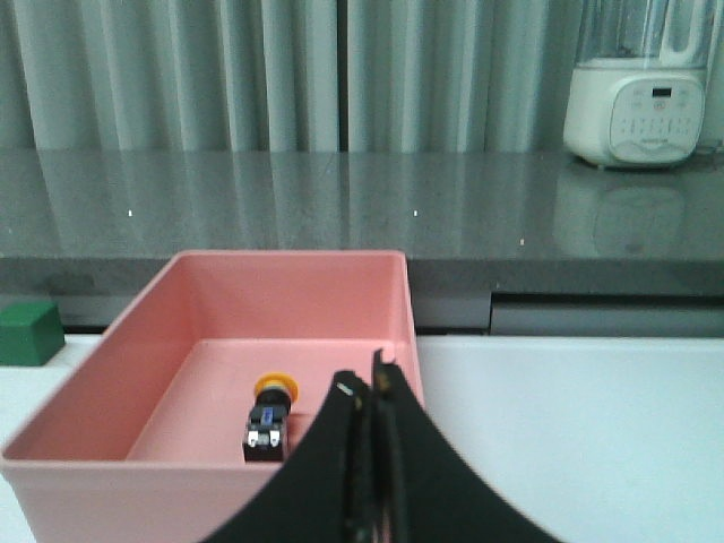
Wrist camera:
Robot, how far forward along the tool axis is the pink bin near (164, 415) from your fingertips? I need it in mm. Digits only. 311
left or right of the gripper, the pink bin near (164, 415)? left
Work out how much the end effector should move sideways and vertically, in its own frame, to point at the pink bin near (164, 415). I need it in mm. left 175, down 230
